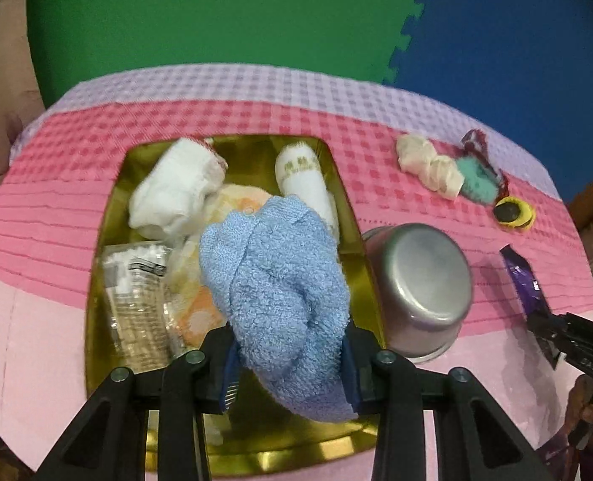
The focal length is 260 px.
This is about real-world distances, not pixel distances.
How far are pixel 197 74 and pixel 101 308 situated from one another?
0.389m

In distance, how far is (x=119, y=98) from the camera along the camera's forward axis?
295mm

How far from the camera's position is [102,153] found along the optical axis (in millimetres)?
235

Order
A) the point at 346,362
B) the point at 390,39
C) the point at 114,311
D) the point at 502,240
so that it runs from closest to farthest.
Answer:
the point at 346,362 → the point at 114,311 → the point at 502,240 → the point at 390,39

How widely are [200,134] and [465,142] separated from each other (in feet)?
1.225

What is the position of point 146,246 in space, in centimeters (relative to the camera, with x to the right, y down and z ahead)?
(-8.9, 0.3, 13.6)

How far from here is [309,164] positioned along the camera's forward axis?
188 mm

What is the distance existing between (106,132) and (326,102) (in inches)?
12.46

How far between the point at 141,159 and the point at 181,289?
0.124 metres

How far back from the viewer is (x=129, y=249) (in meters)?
0.133

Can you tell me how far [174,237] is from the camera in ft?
0.521

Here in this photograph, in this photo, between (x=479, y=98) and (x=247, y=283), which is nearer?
(x=247, y=283)

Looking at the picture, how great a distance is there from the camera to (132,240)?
181 millimetres

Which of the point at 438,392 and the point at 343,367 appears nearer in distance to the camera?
the point at 438,392

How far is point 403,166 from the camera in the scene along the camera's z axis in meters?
0.281

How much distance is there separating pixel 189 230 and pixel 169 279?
0.037 m

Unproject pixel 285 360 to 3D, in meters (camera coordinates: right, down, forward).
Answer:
(-0.004, 0.046, 0.093)

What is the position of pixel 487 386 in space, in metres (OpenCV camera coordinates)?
(0.188, 0.142, 0.171)

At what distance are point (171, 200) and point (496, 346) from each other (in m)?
0.322

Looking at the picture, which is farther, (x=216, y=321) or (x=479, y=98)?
(x=479, y=98)

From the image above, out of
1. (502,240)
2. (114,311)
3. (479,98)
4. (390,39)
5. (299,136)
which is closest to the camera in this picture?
(114,311)

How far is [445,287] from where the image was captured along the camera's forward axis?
0.168 meters

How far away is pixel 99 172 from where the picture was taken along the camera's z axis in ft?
0.724
